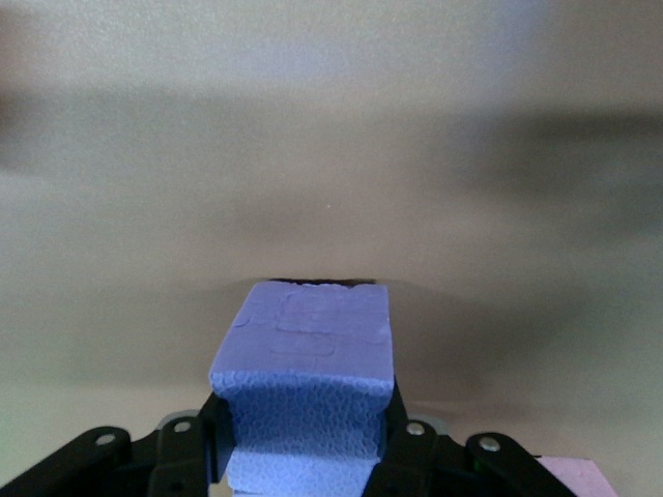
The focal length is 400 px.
What's the distance to the spot at pixel (362, 46) from the camera position? 14.1 cm.
What's the distance to the spot at pixel (375, 261) from the camera position? 17.8 cm.
What's the distance to the spot at pixel (221, 164) from the camera position? 16.1 cm.
What's the distance to the spot at pixel (459, 433) from the camera position? 22.4 cm.
What's the distance to the spot at pixel (353, 110) from the camera position? 15.1 cm.
What's the distance to the spot at pixel (385, 46) from the camera position? 14.1 cm.
How far off is the spot at pixel (508, 128) from whoever took this picture? 15.3 cm.
